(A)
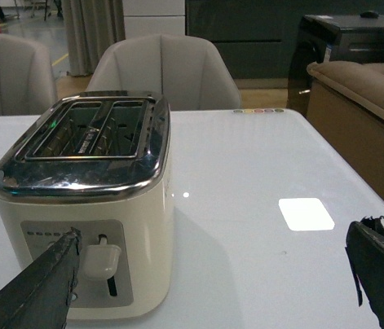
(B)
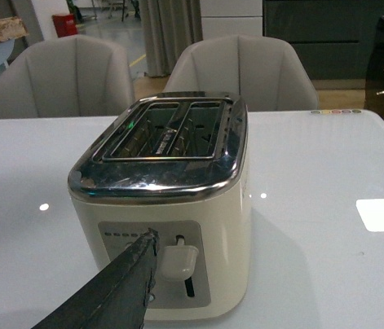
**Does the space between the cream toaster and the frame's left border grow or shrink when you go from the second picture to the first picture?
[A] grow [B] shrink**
B

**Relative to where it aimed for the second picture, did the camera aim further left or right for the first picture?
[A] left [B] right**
B

